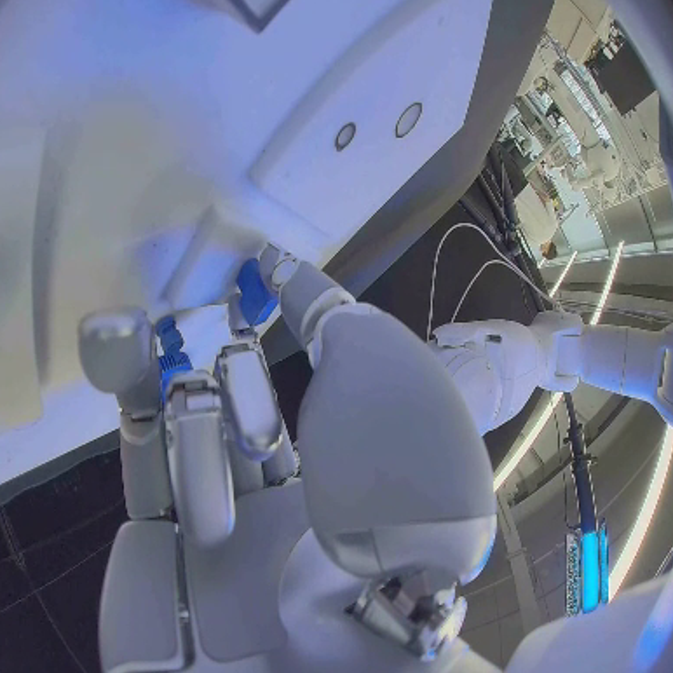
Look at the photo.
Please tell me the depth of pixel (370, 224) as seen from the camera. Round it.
24 centimetres

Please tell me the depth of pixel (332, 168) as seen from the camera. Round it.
11 centimetres

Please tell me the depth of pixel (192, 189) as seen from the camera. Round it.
7 centimetres

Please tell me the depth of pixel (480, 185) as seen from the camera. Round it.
61 centimetres

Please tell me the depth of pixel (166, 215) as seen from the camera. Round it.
7 centimetres

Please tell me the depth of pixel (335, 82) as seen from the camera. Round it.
7 centimetres

